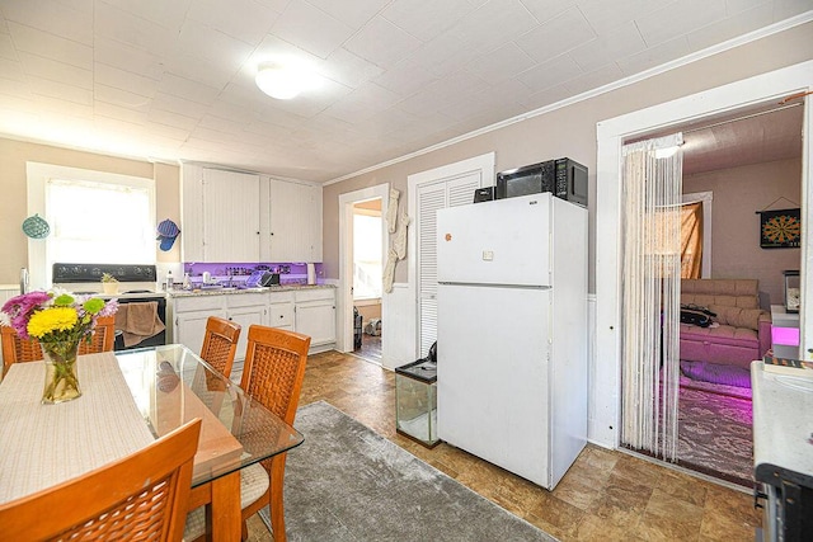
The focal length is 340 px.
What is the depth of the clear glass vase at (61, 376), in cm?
130.1
